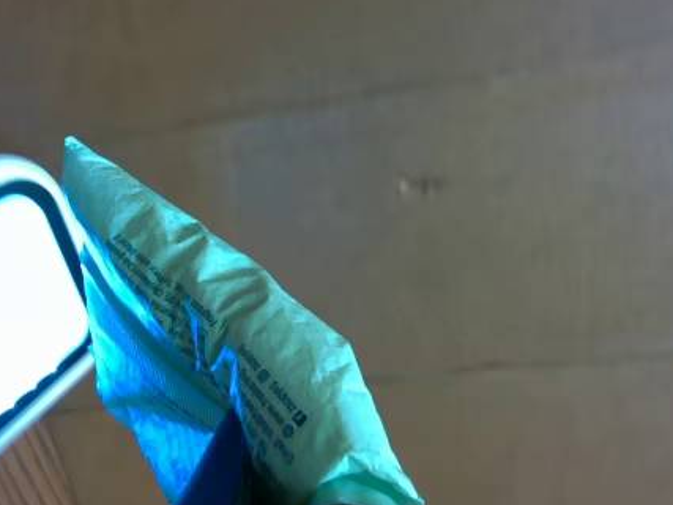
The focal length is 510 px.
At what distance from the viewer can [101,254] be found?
0.10 meters

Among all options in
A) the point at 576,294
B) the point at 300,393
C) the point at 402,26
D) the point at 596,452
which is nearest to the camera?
the point at 300,393

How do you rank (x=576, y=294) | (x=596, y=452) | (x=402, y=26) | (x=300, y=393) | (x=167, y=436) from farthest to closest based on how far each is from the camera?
(x=596, y=452) → (x=576, y=294) → (x=402, y=26) → (x=167, y=436) → (x=300, y=393)

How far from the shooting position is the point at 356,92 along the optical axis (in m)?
0.23

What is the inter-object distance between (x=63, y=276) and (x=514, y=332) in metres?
0.20

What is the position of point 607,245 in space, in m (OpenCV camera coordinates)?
(0.121, -0.003, 0.242)

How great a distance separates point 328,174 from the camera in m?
0.24

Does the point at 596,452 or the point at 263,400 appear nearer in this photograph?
the point at 263,400

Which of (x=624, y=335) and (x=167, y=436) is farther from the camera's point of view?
(x=624, y=335)

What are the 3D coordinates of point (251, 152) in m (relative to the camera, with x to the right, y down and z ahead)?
(-0.042, -0.049, 0.245)

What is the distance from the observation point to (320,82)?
0.23m

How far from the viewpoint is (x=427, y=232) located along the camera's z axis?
248mm

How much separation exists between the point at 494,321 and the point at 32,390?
0.20 meters

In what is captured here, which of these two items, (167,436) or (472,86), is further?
(472,86)

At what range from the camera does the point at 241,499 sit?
7.2 centimetres

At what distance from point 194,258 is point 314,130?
159mm

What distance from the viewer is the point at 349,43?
23.1 cm

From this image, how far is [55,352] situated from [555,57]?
229mm

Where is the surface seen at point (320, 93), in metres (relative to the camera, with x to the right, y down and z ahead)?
(-0.008, -0.073, 0.237)

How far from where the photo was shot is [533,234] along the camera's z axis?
0.24 m

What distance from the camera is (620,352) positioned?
25.5cm

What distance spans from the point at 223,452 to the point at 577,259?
0.21 m

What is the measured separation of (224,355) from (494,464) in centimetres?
23.6
